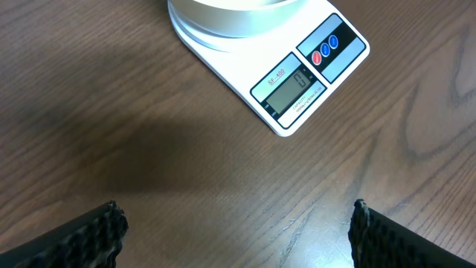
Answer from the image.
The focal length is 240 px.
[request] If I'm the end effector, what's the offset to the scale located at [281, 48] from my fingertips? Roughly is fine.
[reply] Right by 4 centimetres, up by 4 centimetres, forward by 20 centimetres.
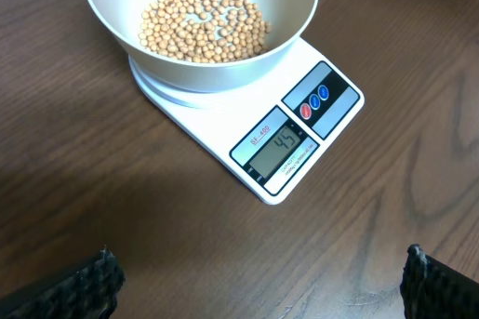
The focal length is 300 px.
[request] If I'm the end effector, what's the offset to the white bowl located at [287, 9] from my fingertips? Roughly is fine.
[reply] Right by 2 centimetres, up by 8 centimetres, forward by 22 centimetres.
